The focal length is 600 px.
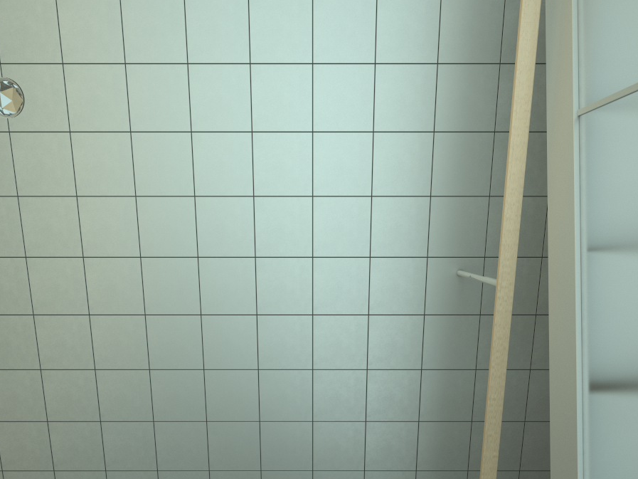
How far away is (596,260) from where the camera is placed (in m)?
2.09

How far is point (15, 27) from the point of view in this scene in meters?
3.48

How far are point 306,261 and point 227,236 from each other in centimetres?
46

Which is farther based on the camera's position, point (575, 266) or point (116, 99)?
point (116, 99)

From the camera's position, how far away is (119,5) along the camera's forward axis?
3.49 m

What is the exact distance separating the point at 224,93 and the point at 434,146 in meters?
1.14

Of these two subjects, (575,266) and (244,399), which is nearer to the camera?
(575,266)

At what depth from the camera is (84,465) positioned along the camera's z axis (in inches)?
138

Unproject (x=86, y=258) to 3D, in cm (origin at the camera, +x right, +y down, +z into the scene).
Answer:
(-131, 11, 350)

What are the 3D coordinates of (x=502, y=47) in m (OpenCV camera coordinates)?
(0.94, -0.94, 3.51)

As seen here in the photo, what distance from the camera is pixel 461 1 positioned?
138 inches

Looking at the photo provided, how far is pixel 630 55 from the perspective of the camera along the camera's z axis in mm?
2037

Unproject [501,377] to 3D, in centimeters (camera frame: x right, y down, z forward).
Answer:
(82, 60, 267)

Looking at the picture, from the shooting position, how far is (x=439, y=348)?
11.6 ft

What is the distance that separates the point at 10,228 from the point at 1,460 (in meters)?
1.40

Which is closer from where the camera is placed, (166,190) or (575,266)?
(575,266)

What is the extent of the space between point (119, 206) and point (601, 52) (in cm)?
242

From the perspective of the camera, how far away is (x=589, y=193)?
7.24 ft

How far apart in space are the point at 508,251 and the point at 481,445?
58.0 inches

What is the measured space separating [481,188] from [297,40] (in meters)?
1.23

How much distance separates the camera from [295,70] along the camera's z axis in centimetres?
350
